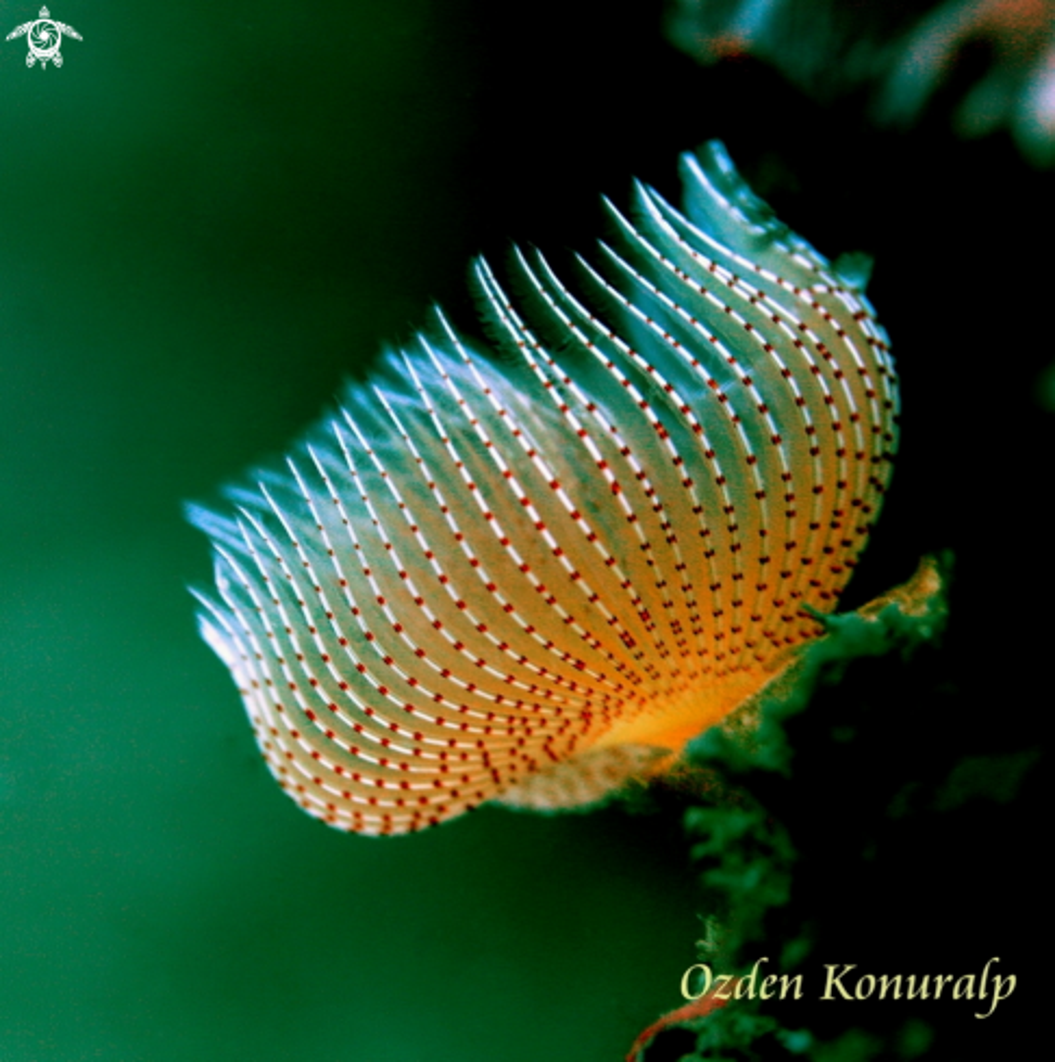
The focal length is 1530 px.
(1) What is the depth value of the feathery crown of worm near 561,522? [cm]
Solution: 8.2 cm
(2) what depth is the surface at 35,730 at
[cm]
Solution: 10.6 cm
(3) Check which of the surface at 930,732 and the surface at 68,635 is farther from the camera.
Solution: the surface at 68,635
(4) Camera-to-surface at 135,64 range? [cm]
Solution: 9.7 cm
